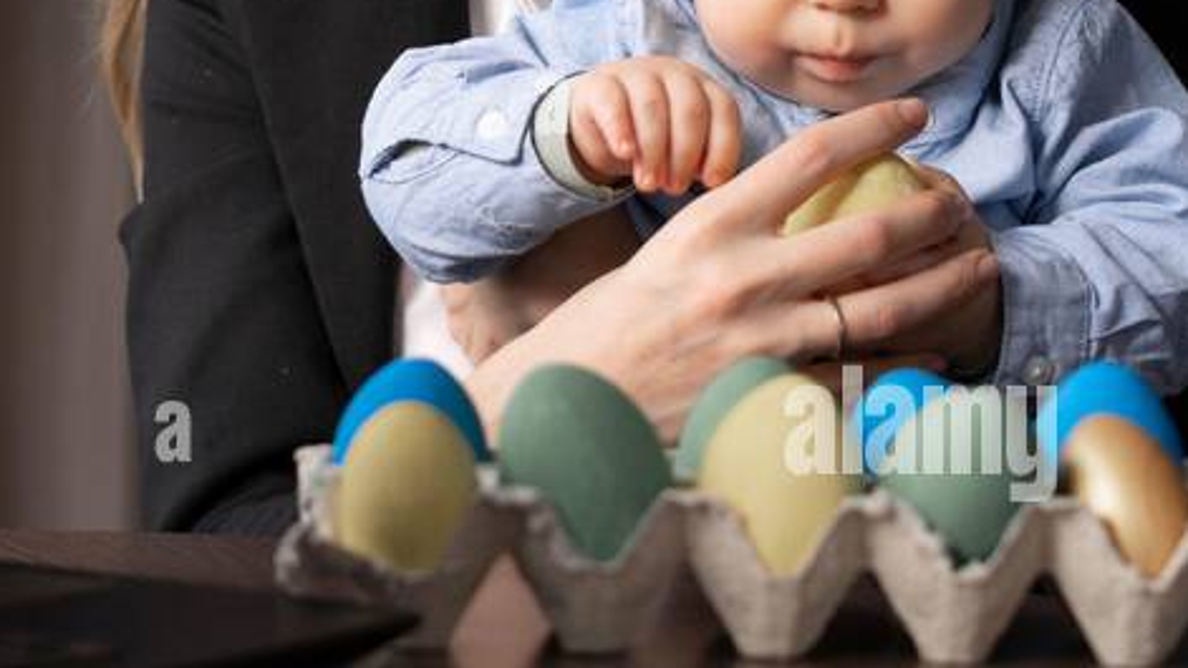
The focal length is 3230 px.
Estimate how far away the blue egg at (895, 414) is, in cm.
89.5
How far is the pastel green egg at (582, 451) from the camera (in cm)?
86.3
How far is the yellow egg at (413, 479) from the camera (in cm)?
84.5
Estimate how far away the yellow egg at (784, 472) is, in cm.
85.1
